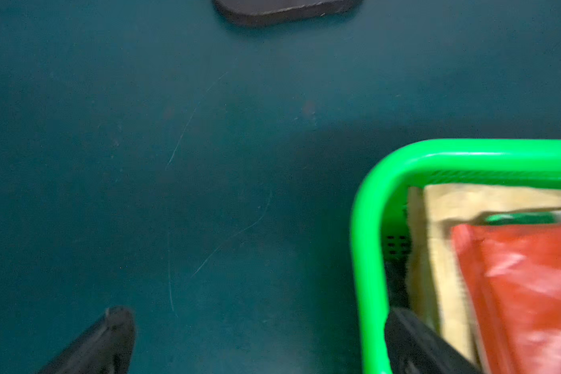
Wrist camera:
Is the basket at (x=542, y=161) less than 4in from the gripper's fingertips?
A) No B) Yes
A
